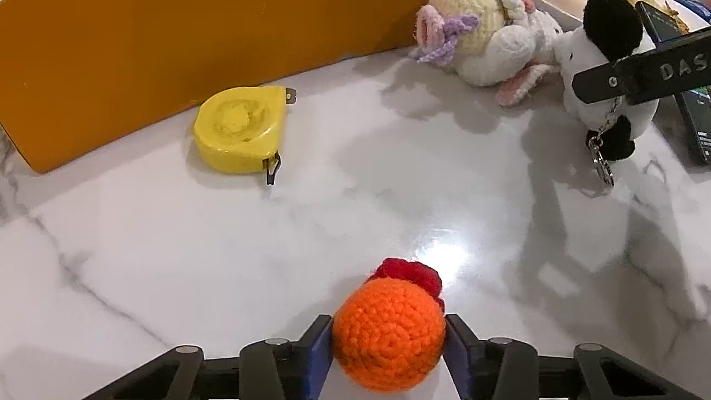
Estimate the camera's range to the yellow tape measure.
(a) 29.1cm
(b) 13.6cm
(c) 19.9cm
c
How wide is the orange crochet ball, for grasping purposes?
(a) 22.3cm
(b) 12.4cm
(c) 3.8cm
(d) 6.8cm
c
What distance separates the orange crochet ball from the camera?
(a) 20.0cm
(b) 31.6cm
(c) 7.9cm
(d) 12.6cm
d
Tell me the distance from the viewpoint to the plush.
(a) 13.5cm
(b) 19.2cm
b
